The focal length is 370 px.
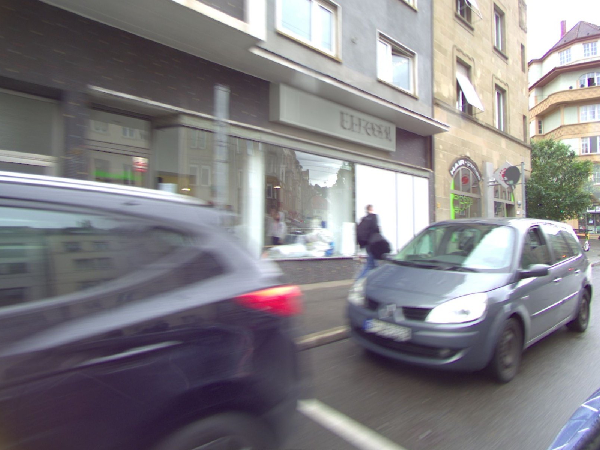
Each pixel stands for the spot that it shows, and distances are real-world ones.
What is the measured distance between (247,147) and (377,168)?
4.03 meters

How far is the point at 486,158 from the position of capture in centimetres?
1491

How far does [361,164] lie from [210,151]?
389 cm

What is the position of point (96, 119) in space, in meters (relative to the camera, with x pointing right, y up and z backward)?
(-3.88, 1.93, -7.03)

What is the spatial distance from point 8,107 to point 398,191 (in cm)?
902

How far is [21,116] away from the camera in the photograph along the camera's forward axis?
5.57 m

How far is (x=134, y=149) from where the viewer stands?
6.48m

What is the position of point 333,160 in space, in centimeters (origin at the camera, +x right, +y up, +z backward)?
(88, 163, -981)

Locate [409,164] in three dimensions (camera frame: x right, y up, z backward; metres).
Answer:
(3.30, 1.74, -11.23)

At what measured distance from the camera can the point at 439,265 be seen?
4148mm

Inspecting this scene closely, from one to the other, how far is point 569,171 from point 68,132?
83.7 feet

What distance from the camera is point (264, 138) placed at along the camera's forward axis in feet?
25.2

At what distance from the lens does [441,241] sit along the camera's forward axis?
5785mm

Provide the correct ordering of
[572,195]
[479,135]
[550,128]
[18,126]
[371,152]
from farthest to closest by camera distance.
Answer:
[550,128] → [572,195] → [479,135] → [371,152] → [18,126]

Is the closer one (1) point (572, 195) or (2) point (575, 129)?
(1) point (572, 195)

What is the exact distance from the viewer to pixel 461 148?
44.7 feet

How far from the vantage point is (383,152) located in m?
10.7

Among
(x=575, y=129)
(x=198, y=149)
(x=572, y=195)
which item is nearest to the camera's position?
(x=198, y=149)

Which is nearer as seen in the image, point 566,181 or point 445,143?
point 445,143

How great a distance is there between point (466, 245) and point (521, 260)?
838 mm

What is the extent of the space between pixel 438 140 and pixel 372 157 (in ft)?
12.4

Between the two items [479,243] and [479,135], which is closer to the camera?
[479,243]

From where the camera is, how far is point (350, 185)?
9.79m
